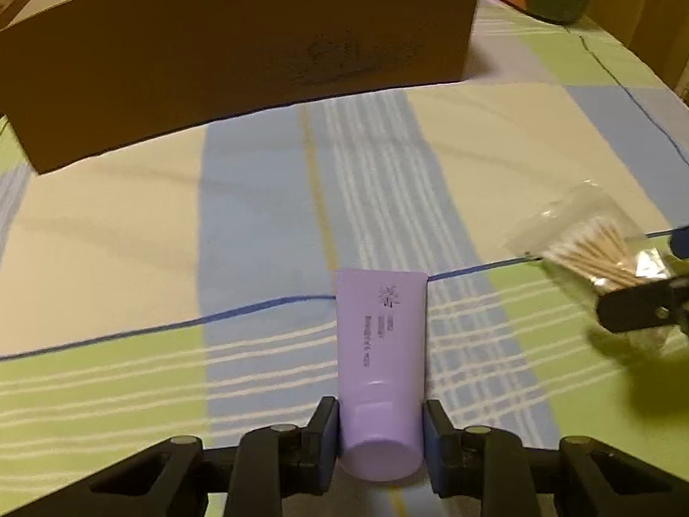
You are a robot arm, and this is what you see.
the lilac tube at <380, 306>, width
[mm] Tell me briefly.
Roughly 29 millimetres.
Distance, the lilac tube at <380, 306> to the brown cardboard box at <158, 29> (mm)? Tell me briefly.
Looks like 209 millimetres.
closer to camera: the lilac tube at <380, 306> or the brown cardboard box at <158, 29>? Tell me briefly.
The lilac tube is the nearer one.
